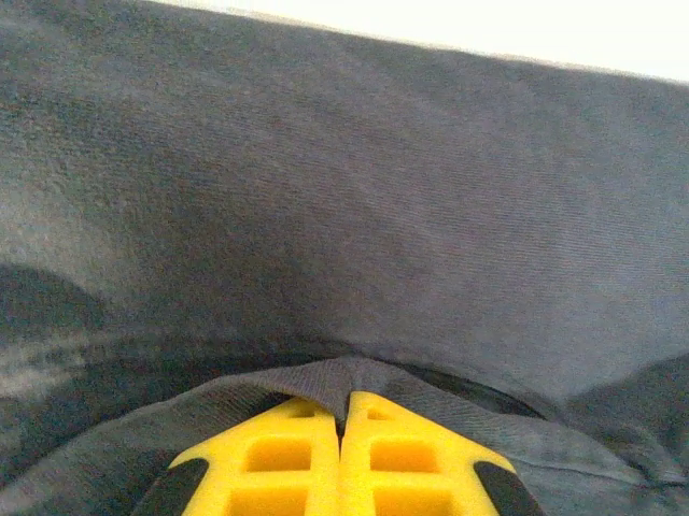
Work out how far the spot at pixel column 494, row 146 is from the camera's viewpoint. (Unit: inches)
approx. 5.3 in
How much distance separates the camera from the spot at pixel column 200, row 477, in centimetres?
approx. 5.9 cm
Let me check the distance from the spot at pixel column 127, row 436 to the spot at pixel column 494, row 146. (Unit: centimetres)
approx. 12.7 cm
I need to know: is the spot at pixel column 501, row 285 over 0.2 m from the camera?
no
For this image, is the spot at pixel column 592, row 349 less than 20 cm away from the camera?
yes
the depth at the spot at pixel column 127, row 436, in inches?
approx. 3.3 in
